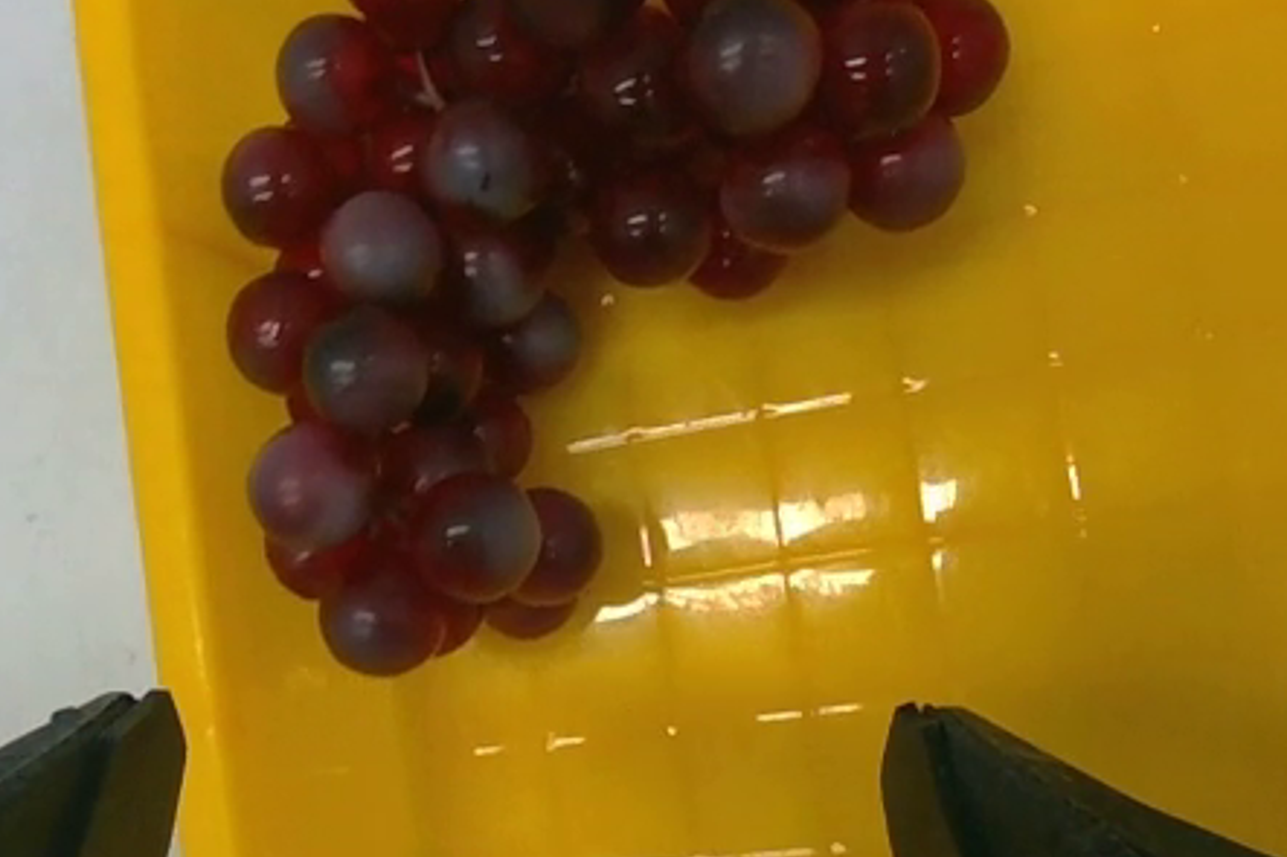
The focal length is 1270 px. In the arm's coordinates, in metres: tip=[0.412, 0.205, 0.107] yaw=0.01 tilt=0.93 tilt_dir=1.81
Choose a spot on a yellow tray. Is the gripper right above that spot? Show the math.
Yellow tray: pixel (1253, 466)
Where the gripper would land: (683, 676)
Error right in the picture ≈ 0.098 m
Error up in the picture ≈ 0.037 m
Picture right, in the arm's axes = (cos(yaw), sin(yaw)) = (cos(0.01), sin(0.01)) = (1.000, 0.010)
Picture up, in the arm's axes = (-sin(yaw), cos(yaw)) = (-0.010, 1.000)
Move = error right × picture right + error up × picture up = 0.098 × (1.000, 0.010) + 0.037 × (-0.010, 1.000) = (0.098, 0.038) m
New position = tip + move = (0.412, 0.205) + (0.098, 0.038) = (0.510, 0.243) m
Length of the move = √(0.098² + 0.038²) = 0.105 m
Lined up (within 0.02 m)? 0.105 ≥ 0.02, so no
